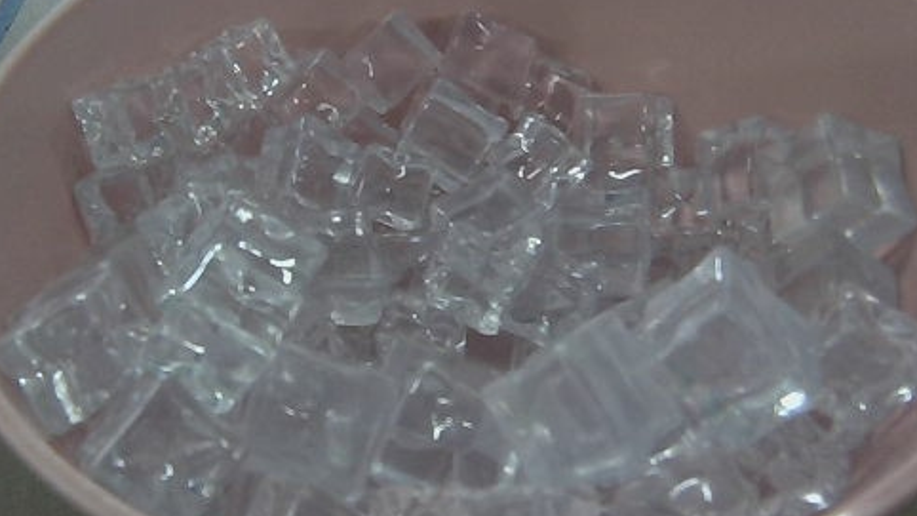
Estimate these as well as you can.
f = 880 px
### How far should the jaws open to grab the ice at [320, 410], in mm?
Roughly 23 millimeters.

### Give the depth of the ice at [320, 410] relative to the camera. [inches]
Roughly 6 inches.

